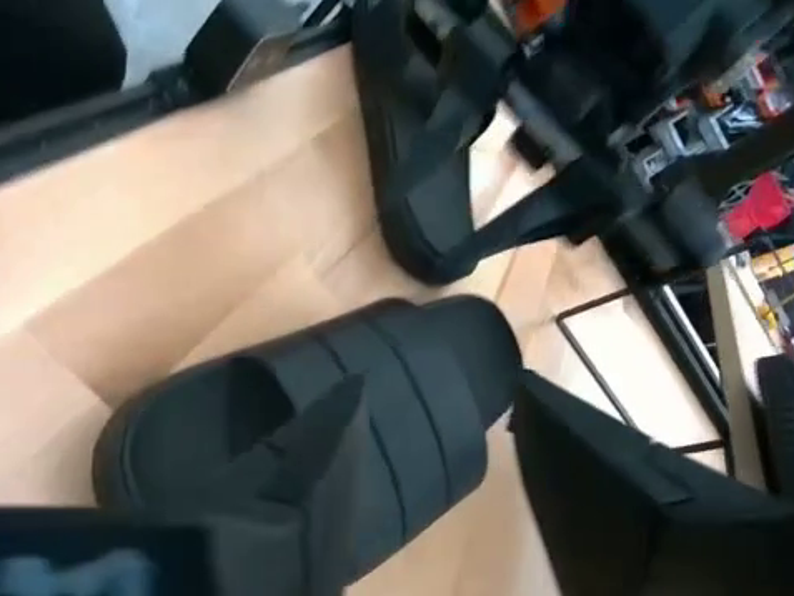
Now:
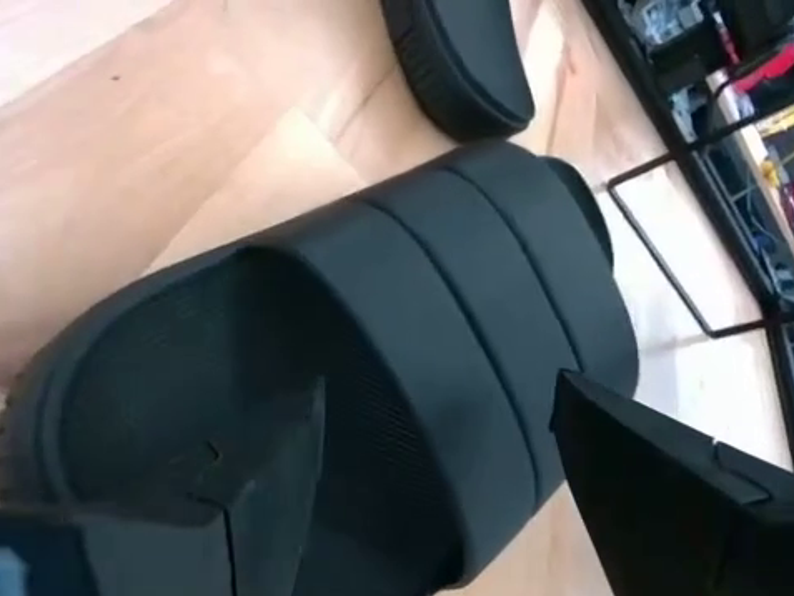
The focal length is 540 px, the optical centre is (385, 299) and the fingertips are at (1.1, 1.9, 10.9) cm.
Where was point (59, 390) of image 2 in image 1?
[132, 428]
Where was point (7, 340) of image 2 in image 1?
[115, 380]
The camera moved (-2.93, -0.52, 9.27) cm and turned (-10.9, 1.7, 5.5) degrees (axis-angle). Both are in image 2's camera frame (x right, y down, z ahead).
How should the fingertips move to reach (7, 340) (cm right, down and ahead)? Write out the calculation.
Same point in image 1: (115, 380)
Lens distortion: small
Without the rotation = (115, 380) rotated by (10.9, -1.7, -5.5) degrees = (103, 303)
Disparity in x = 103 - 7 = 96 px
Pixels from centre = 103 - 385 = -282 px
Depth = (focal length * move right - pixels from centre * move ahead) / disparity = (540 * (-2.93) - (-282) * 9.27) / 96 = (-1582.2 - (-2614.14)) / 96 = 1031.94 / 96 = 10.7 cm
Right of the camera = (x - centre x) * depth / focal length = (7 - 385) * 10.7 / 540 = -7.5 cm
Down from the camera = (y - centre y) * depth / focal length = (340 - 299) * 10.7 / 540 = 0.8 cm
From the fingertips = (right, down, depth) - fingertips = (-7.5, 0.8, 10.7) - (1.1, 1.9, 10.9) = (-8.6, -1.1, -0.2) cm
Between the fingers? no
